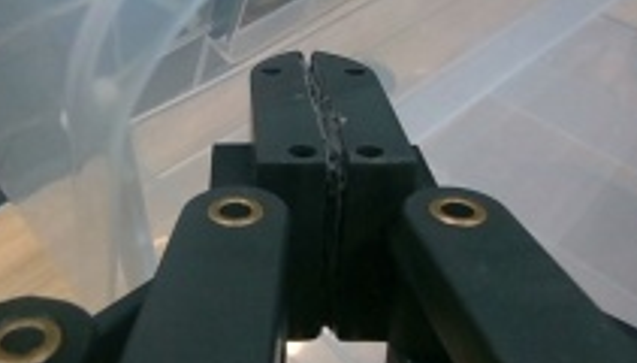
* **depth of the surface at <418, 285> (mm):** 78
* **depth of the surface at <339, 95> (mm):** 112
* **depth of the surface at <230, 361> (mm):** 58
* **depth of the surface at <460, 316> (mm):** 67
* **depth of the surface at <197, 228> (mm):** 76
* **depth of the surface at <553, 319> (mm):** 64
